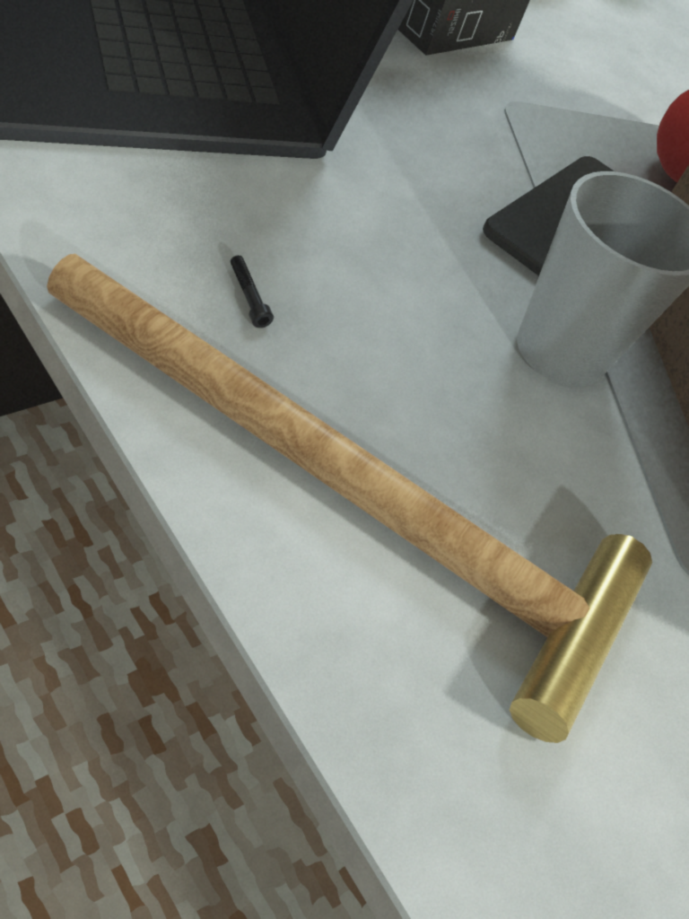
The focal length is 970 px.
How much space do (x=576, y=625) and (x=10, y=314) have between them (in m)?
0.979

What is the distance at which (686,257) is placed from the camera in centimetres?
52.3

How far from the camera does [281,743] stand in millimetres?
406

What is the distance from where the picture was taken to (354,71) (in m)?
0.596

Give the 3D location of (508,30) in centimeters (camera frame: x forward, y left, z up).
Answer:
(79.3, -13.5, 35.3)

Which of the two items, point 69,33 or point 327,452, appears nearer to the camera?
point 327,452

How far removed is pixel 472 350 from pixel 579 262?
89mm

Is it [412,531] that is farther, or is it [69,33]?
[69,33]

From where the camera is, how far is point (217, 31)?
2.208ft

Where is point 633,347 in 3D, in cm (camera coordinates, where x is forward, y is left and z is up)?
(59.9, -17.9, 6.9)

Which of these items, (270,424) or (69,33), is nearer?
(270,424)

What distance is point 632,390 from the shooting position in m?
0.574

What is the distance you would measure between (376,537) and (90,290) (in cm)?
18.7

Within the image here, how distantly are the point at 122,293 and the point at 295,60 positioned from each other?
0.282m

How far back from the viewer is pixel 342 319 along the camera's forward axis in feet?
1.802

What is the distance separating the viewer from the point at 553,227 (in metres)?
0.640

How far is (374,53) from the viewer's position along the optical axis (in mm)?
580
